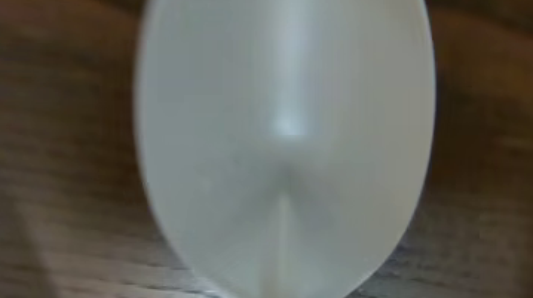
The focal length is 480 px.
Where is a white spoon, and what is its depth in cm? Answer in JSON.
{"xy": [284, 98], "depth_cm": 6.8}
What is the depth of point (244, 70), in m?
0.07
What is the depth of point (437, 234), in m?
0.08
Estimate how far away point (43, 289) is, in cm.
8.7
